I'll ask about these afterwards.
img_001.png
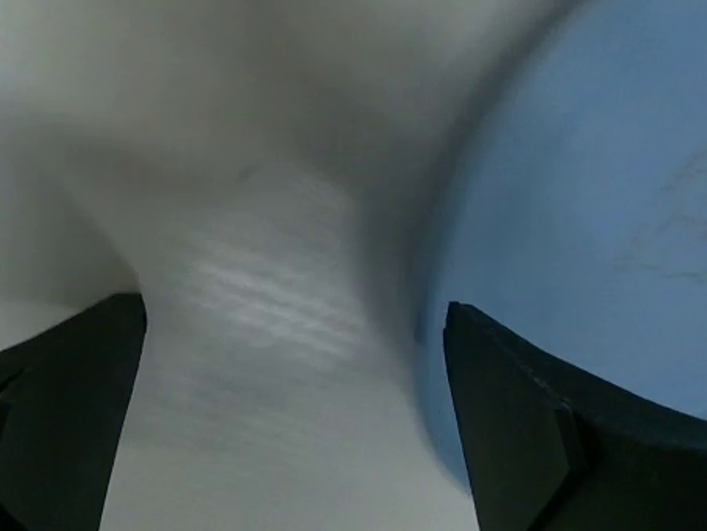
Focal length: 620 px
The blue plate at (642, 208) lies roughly 10.9 cm from the fingertips.
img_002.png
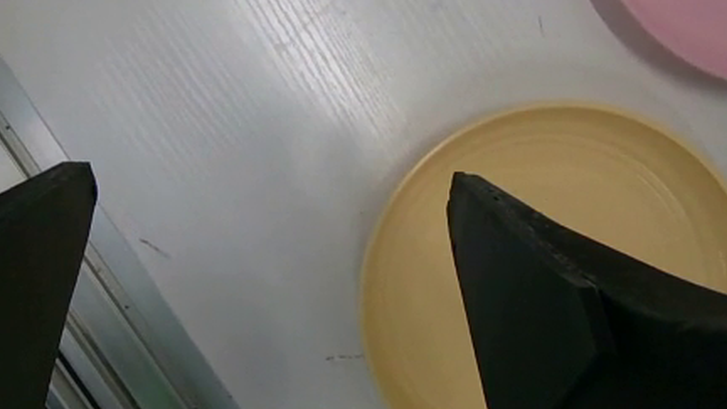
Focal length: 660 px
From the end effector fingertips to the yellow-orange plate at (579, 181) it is 24.5 cm.
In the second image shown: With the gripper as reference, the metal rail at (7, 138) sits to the left.
